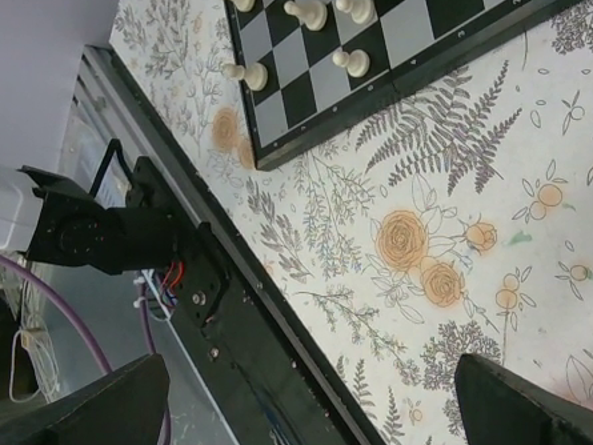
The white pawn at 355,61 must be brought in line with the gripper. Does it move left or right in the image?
Left.
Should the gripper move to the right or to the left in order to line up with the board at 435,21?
Right.
